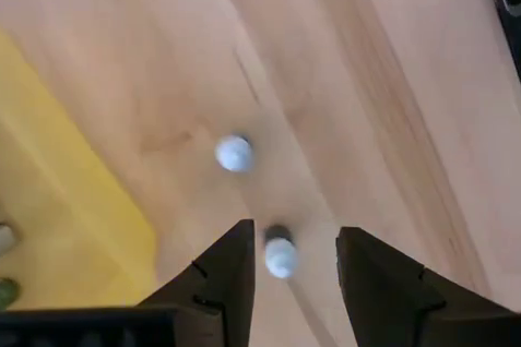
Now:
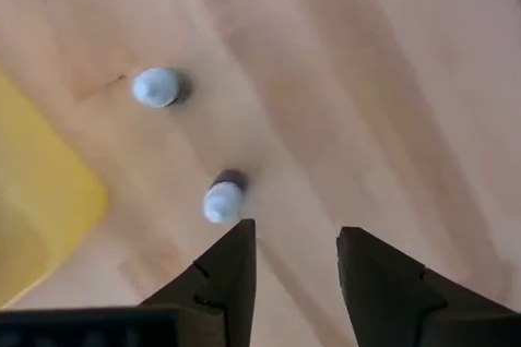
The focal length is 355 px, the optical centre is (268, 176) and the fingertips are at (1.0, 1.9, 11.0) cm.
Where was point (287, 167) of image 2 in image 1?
[330, 225]
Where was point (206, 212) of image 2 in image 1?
[271, 267]
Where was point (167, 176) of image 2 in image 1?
[219, 227]
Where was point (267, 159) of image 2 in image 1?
[312, 218]
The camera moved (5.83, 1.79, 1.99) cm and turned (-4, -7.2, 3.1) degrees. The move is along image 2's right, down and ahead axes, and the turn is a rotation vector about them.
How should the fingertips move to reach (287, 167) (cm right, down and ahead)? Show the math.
In image 1: (330, 225)
Lens distortion: small
Without the rotation = (330, 225) rotated by (4, 7.2, -3.1) degrees = (379, 196)
Shift in x = 379 - 287 = 92 px
Pixels from centre = 379 - 268 = 111 px
Depth = (focal length × move right - pixels from centre × move ahead) / shift = (355 × 5.83 - 111 × 1.99) / 92 = (2069.65 - 220.89) / 92 = 1848.76 / 92 = 20.1 cm
Right of the camera = (x - centre x) × depth / focal length = (287 - 268) × 20.1 / 355 = 1.1 cm
Down from the camera = (y - centre y) × depth / focal length = (167 - 176) × 20.1 / 355 = -0.5 cm
From the fingertips = (right, down, depth) - fingertips = (1.1, -0.5, 20.1) - (1.0, 1.9, 11.0) = (0.1, -2.4, 9.1) cm
Between the fingers? no
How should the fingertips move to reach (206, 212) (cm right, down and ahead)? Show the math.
In image 1: (271, 267)
Lens distortion: small
Without the rotation = (271, 267) rotated by (4, 7.2, -3.1) degrees = (320, 240)
Shift in x = 320 - 206 = 114 px
Pixels from centre = 320 - 268 = 52 px
Depth = (focal length × move right - pixels from centre × move ahead) / shift = (355 × 5.83 - 52 × 1.99) / 114 = (2069.65 - 103.48) / 114 = 1966.17 / 114 = 17.2 cm
Right of the camera = (x - centre x) × depth / focal length = (206 - 268) × 17.2 / 355 = -3.0 cm
Down from the camera = (y - centre y) × depth / focal length = (212 - 176) × 17.2 / 355 = 1.7 cm
From the fingertips = (right, down, depth) - fingertips = (-3.0, 1.7, 17.2) - (1.0, 1.9, 11.0) = (-4.0, -0.2, 6.2) cm
Between the fingers? no
